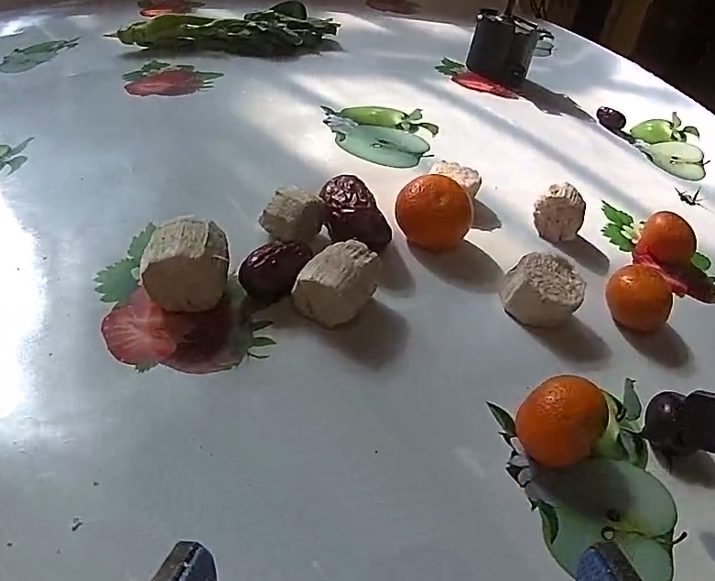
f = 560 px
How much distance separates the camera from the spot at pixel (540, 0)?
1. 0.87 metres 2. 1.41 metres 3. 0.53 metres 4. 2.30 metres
2

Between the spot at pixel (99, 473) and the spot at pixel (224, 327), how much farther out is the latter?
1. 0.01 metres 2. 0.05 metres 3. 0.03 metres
2

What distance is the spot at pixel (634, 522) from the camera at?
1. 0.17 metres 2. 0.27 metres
1

